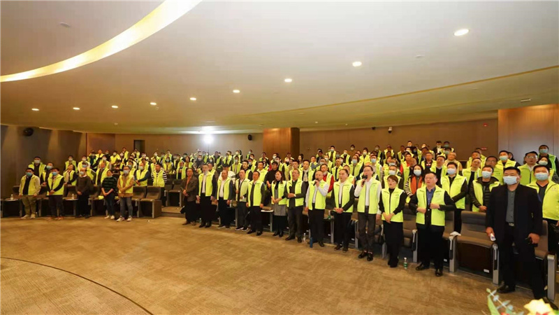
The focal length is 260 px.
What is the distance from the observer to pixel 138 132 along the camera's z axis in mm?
20094

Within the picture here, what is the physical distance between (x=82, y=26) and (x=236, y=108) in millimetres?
6423

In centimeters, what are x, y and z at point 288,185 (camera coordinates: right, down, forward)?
(22, 73, 679)

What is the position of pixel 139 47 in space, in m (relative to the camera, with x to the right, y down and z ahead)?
(-2.28, -1.79, 4.31)

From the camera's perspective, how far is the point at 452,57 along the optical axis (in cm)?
479

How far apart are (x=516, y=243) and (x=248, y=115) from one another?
9.78 metres

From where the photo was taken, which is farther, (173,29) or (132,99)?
(132,99)

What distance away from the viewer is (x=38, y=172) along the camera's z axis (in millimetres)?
11484

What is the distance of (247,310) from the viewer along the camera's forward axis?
139 inches

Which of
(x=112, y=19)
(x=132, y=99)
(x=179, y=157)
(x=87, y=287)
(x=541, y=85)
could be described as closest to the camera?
(x=112, y=19)

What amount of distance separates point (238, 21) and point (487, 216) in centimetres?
472

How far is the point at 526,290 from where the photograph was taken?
13.2 ft

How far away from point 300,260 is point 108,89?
6.49 metres

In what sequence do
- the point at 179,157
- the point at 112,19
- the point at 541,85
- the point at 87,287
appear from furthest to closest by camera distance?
the point at 179,157
the point at 541,85
the point at 87,287
the point at 112,19

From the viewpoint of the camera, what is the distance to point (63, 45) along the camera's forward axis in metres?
4.16

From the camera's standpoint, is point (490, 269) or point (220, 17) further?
point (490, 269)

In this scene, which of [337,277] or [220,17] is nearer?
[220,17]

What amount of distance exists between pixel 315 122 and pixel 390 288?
10623 mm

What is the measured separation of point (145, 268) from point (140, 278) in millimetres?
412

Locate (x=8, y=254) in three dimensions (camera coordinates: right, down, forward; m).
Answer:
(-5.91, 2.11, 5.77)

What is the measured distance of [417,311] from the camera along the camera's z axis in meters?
3.46

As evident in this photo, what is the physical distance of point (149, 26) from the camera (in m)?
3.85

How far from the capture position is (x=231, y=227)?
8.09m
